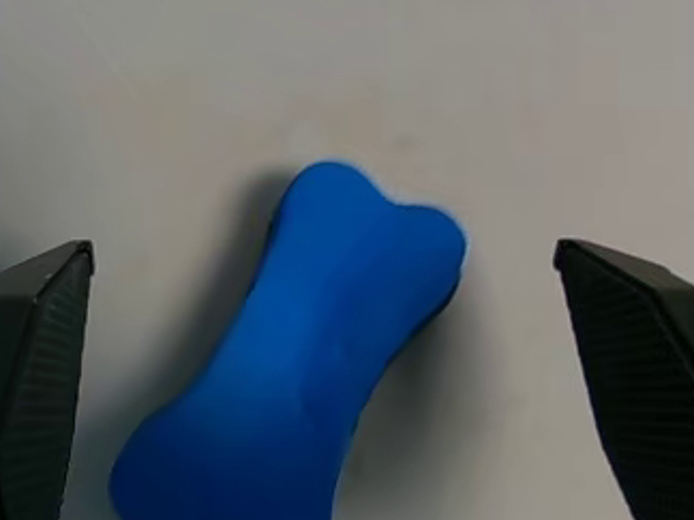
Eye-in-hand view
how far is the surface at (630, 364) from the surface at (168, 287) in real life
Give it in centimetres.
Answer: 9.3cm.
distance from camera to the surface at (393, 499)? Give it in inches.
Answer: 6.7in.
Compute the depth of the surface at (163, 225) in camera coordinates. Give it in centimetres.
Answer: 17.1cm.
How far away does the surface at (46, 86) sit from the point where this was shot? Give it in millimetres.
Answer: 171mm.
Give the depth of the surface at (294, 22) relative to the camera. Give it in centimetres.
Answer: 17.9cm.
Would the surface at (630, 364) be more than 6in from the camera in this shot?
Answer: No.
